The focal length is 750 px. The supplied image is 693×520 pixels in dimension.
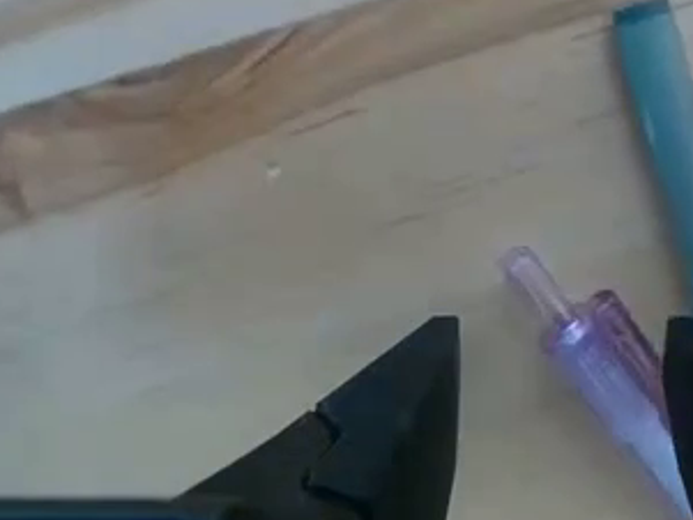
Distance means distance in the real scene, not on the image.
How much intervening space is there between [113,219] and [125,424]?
3.3cm

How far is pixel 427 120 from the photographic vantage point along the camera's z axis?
0.346 ft

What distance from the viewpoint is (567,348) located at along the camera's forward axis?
0.110 metres

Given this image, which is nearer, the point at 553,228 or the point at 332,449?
the point at 332,449

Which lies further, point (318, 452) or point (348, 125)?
point (348, 125)

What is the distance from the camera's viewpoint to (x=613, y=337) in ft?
0.359

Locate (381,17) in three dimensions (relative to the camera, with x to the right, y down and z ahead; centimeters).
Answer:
(0.5, -3.3, 10.2)

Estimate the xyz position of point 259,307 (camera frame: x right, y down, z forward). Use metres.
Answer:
(-0.012, 0.007, 0.118)

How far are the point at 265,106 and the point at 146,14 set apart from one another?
0.020 metres

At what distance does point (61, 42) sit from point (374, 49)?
1.66 inches

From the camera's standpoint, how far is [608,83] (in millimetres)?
100

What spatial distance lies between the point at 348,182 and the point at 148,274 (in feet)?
0.108

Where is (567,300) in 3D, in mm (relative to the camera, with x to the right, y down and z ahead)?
(34, 6, 111)

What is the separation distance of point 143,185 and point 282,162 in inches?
0.79

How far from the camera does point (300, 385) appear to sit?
0.121m

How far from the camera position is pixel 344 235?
112 mm

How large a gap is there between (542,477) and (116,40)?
92 mm

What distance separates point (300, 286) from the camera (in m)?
0.116

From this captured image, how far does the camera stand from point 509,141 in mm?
105

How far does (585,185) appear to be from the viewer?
105 mm
